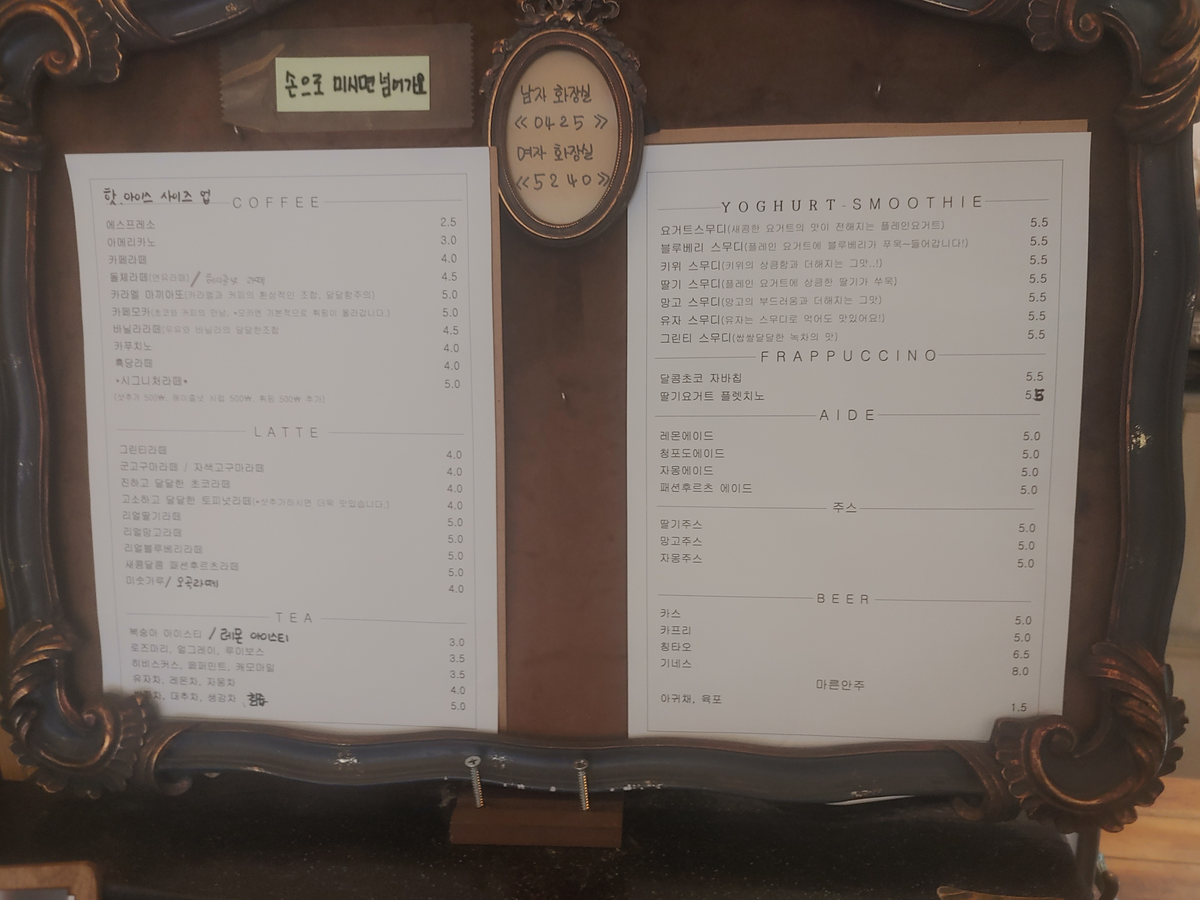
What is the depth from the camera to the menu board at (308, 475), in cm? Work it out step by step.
Edge pixels: (283, 152), (283, 723)
Real size parallel to the image plane ≈ 28.6 cm
Apparent size = 723 - 152 = 571 px
Focal length ≈ 900 px
Depth = focal length * real size / apparent size = 900 * 28.6 / 571 = 45.1 cm
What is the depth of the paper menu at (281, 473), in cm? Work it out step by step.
Edge pixels: (281, 151), (281, 722)
Real size parallel to the image plane ≈ 28.7 cm
Apparent size = 722 - 151 = 571 px
Depth = focal length * real size / apparent size = 900 * 28.7 / 571 = 45.2 cm
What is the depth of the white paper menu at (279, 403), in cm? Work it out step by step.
Edge pixels: (287, 153), (290, 724)
Real size parallel to the image plane ≈ 28.6 cm
Apparent size = sqrt((290 - 287)^2 + (724 - 153)^2) = 571 px
Depth = focal length * real size / apparent size = 900 * 28.6 / 571 = 45.1 cm
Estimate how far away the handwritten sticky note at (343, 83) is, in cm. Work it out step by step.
Edge pixels: (275, 85), (430, 82)
Real size parallel to the image plane ≈ 7.5 cm
Apparent size = sqrt((430 - 275)^2 + (85 - 82)^2) = 155 px
Depth = focal length * real size / apparent size = 900 * 7.5 / 155 = 43.5 cm
